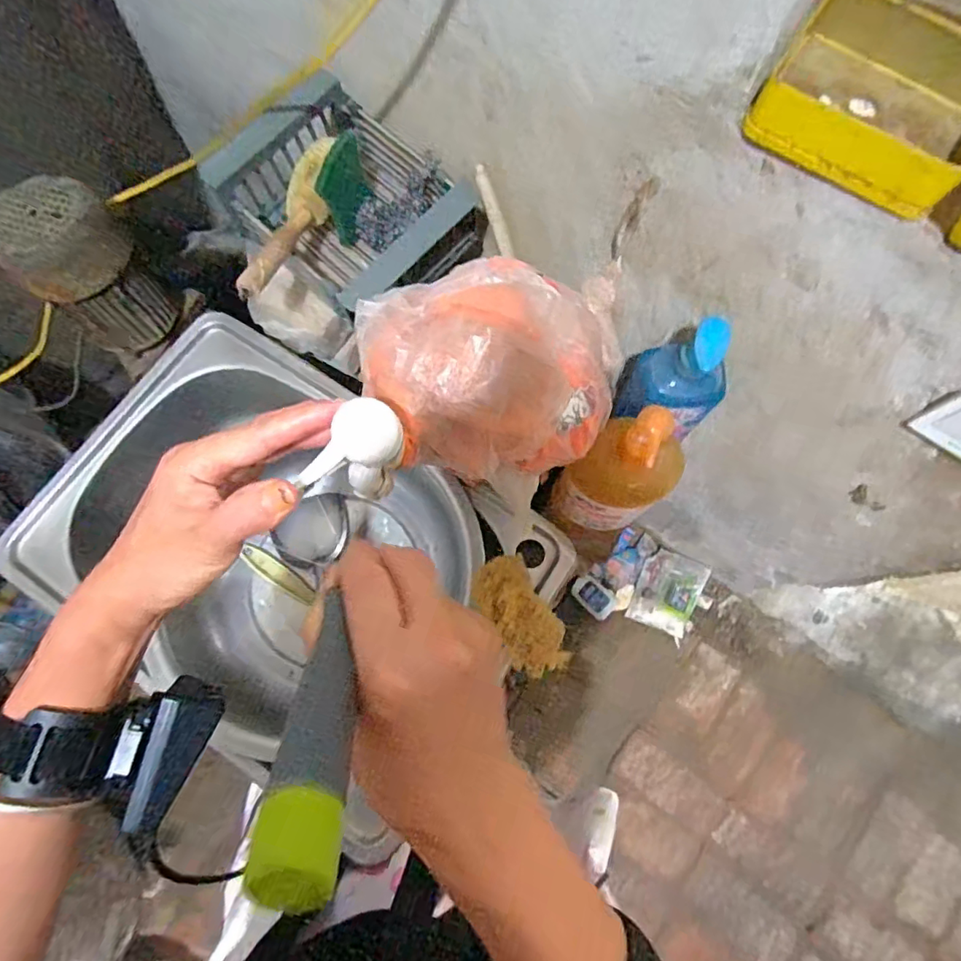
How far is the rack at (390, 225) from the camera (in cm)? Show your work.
Opposite edges: (243, 133), (440, 276)
Physical size ≈ 28.6 cm
Size in the image = sqrt((440 - 243)^2 + (276 - 133)^2) = 243 px
Focal length ≈ 550 px
Depth = focal length * physical size / size in the image = 550 * 28.6 / 243 = 64.7 cm
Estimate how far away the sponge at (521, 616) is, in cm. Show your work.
Opposite edges: (485, 563), (553, 672)
Physical size ≈ 12.8 cm
Size in the image = sqrt((553 - 485)^2 + (672 - 563)^2) = 128 px
Depth = focal length * physical size / size in the image = 550 * 12.8 / 128 = 55.0 cm
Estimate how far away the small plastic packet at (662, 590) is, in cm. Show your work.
Opposite edges: (681, 554), (649, 627)
Physical size ≈ 17.9 cm
Size in the image = sqrt((681 - 649)^2 + (627 - 554)^2) = 80 px
Depth = focal length * physical size / size in the image = 550 * 17.9 / 80 = 123.1 cm
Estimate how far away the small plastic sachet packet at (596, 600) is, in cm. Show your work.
Opposite edges: (575, 580), (613, 612)
Physical size ≈ 11.2 cm
Size in the image = sqrt((613 - 575)^2 + (612 - 580)^2) = 50 px
Depth = focal length * physical size / size in the image = 550 * 11.2 / 50 = 123.2 cm
